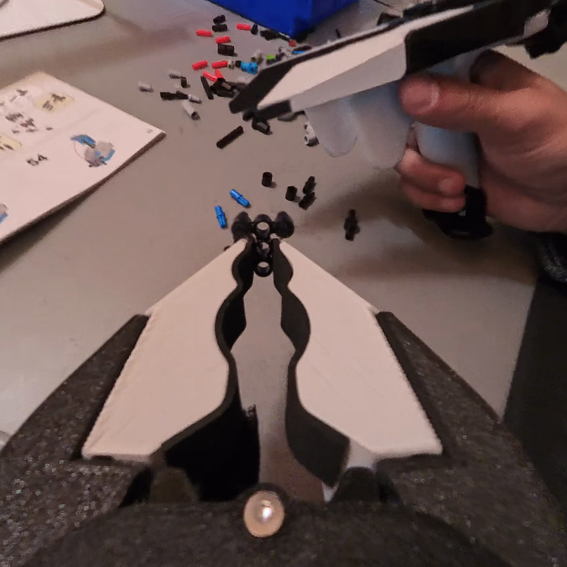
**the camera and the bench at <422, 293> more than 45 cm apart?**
no

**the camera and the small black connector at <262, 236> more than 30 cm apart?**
no

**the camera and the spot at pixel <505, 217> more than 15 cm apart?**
yes

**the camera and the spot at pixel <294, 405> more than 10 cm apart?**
no

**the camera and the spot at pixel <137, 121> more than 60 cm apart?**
no

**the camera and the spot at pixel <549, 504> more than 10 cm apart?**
no

